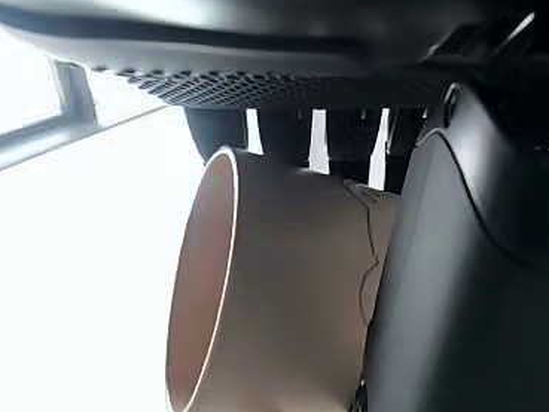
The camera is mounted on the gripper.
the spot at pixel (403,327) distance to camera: 75 mm
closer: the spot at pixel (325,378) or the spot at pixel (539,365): The spot at pixel (539,365)
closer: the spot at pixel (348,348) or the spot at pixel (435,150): The spot at pixel (435,150)
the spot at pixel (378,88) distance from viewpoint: 86 mm
